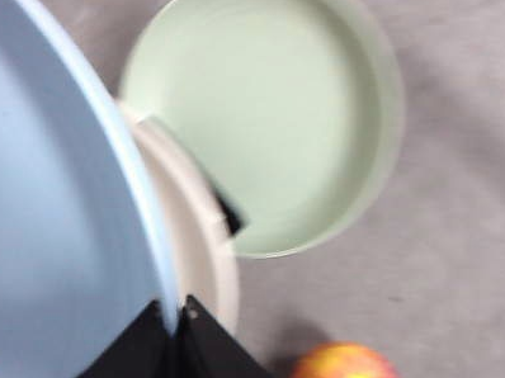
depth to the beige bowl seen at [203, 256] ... 0.30 m.
